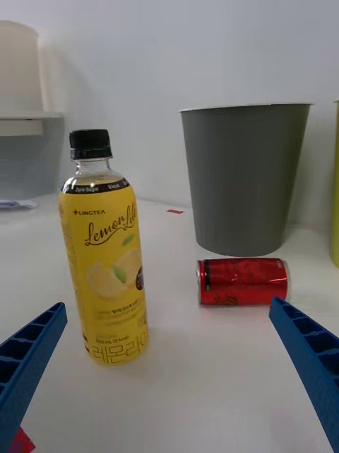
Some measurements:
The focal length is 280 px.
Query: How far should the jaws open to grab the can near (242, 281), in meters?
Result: 0.06 m, roughly.
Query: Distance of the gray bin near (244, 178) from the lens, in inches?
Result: 16 in or so.
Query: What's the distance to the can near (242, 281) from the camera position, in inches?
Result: 12 in from the camera.
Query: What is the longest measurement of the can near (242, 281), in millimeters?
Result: About 99 mm, I think.
